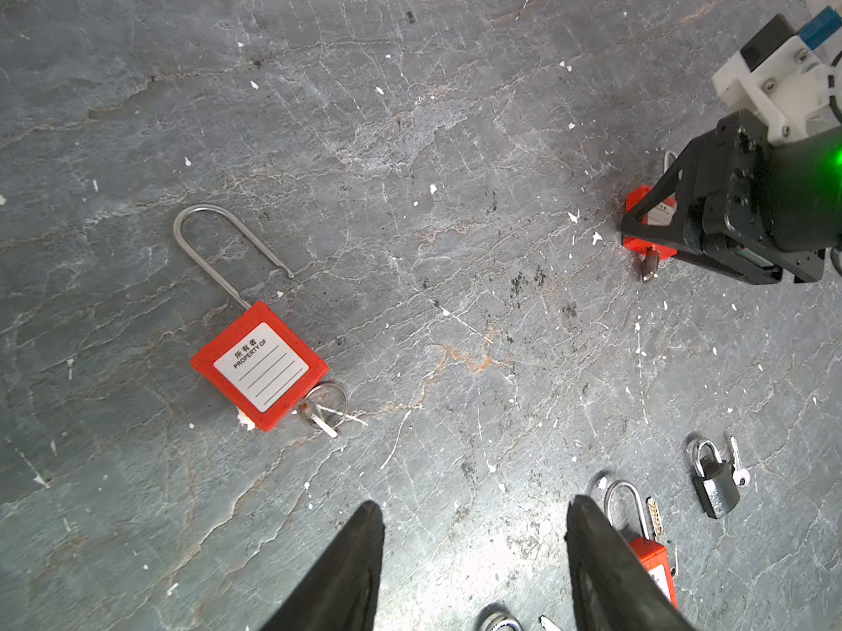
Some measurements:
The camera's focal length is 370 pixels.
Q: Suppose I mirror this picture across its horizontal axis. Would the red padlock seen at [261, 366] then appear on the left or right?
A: left
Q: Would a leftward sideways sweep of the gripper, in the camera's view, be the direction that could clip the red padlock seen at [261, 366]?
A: yes
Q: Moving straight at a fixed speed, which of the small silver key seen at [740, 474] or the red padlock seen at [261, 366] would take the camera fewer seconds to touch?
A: the red padlock
